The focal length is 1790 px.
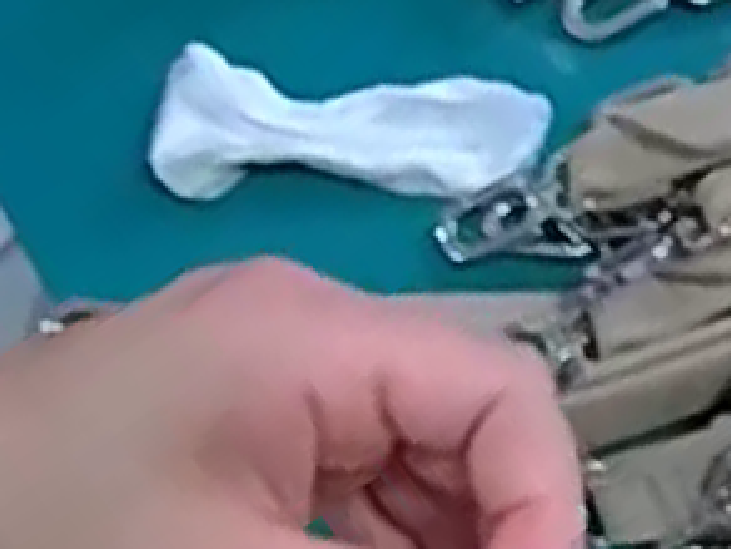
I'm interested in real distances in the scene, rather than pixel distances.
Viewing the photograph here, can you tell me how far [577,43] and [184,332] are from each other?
219 millimetres

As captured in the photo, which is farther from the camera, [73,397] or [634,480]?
[634,480]

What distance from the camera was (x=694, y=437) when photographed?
0.411 m

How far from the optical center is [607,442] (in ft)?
1.393

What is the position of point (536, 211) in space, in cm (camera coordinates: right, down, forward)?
(4.3, -1.6, 44.7)

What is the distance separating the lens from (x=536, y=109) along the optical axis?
45.8 centimetres

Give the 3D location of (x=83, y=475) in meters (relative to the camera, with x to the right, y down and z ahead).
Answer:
(-0.042, 0.030, 0.276)

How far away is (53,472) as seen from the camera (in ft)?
0.908

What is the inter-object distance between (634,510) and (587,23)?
13.2cm

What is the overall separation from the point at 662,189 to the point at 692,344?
0.045 m

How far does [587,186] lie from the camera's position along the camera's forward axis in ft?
1.422

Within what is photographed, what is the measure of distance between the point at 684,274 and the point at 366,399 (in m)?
0.157

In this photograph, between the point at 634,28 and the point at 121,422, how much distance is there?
238 mm

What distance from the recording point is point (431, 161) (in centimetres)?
46.2

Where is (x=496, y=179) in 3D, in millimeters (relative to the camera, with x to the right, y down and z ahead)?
(34, -24, 459)

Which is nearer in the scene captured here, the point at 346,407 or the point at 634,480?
the point at 346,407

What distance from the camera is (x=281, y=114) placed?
1.538ft

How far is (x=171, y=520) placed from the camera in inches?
10.87

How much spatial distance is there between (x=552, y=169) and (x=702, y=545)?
103mm

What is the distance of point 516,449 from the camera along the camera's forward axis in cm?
27.3

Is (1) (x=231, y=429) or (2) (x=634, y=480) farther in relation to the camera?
(2) (x=634, y=480)
